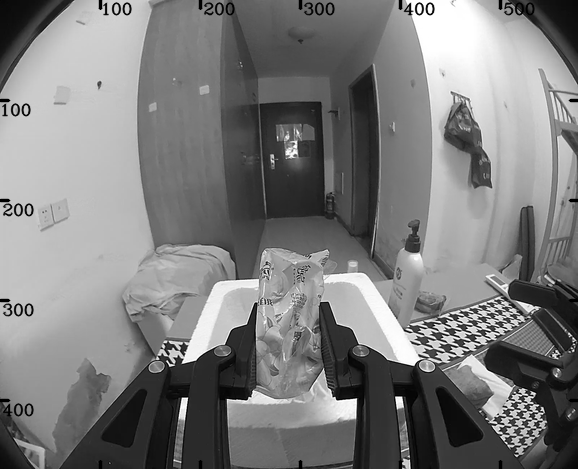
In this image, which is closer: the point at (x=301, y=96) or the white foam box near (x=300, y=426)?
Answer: the white foam box near (x=300, y=426)
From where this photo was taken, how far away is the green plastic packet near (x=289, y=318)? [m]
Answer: 0.10 meters
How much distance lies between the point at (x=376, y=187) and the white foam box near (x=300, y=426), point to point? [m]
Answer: 2.26 meters
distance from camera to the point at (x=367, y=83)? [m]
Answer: 1.77 meters
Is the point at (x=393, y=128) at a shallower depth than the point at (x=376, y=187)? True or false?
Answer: true
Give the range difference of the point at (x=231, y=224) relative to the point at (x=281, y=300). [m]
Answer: 1.25 meters
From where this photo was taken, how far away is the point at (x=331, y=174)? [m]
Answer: 3.63 meters
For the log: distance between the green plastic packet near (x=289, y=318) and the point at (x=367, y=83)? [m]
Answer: 2.60 meters
